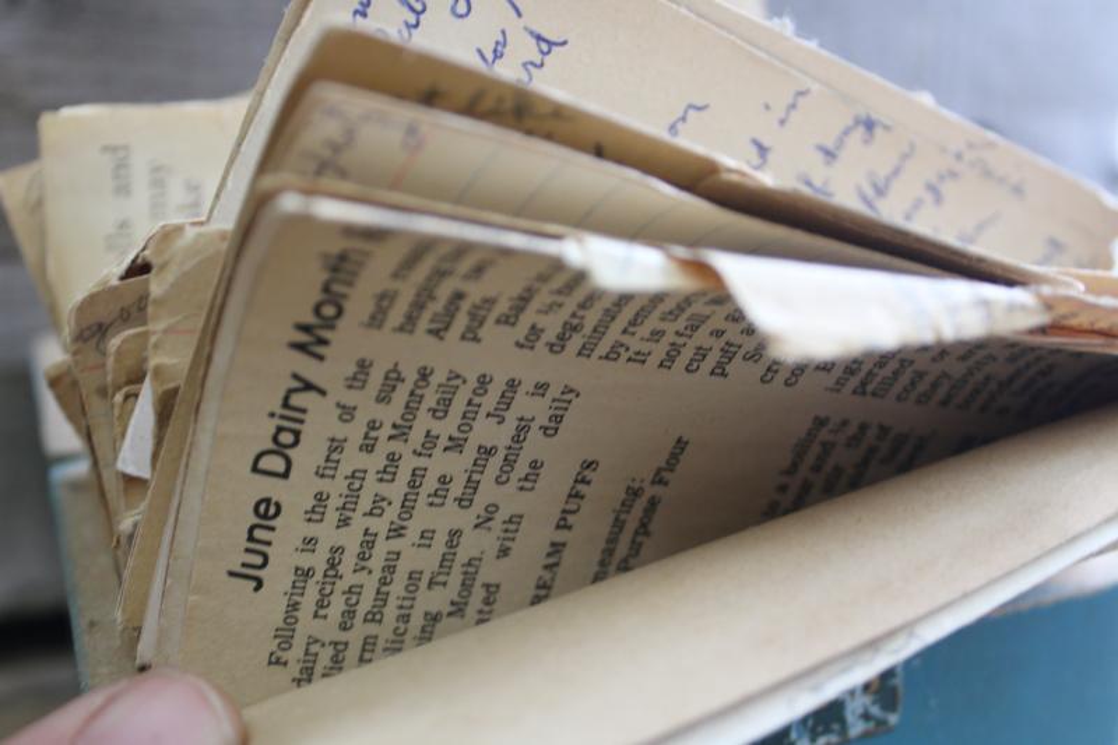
1. The curled paper corner at x=818, y=298 — how wide is it in reality, in m?
~0.015 metres
2. how far away is the curled paper corner at x=818, y=298 from the camera in this shot
I need it in m.
~0.219 metres
3. Figure out the length of the curled paper corner at x=818, y=298. I need it in m.
~0.074 metres
4. Estimate the true distance between the yellowed paper at x=519, y=179 and the curled paper corner at x=818, y=298. I need it in m.
~0.053 metres
